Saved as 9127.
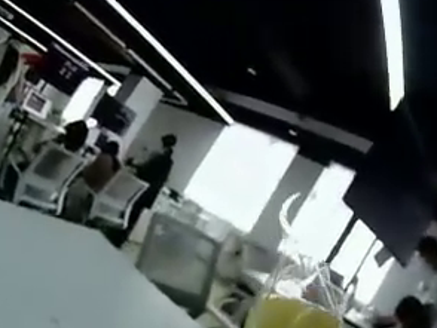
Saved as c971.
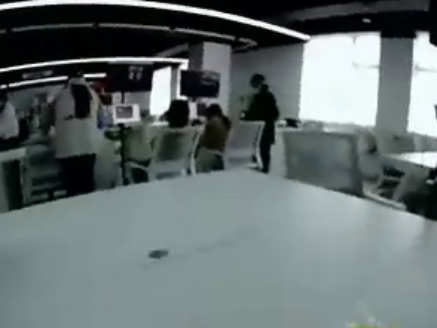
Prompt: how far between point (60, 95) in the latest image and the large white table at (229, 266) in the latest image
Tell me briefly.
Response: roughly 94.6 inches

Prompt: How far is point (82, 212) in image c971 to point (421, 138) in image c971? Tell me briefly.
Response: Straight line: 159.5 inches.

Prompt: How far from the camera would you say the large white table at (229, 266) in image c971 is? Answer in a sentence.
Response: The large white table at (229, 266) in image c971 sits about 20.8 inches away.

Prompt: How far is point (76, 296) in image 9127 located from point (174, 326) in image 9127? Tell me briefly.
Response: 11.3 inches or so.

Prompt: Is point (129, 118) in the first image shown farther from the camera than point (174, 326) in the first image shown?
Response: yes

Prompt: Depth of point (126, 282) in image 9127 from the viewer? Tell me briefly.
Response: Approximately 34.5 inches.

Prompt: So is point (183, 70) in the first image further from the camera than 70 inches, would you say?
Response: yes

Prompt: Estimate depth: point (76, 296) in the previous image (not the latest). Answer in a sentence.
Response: The camera is 24.7 inches from point (76, 296) in the previous image (not the latest).

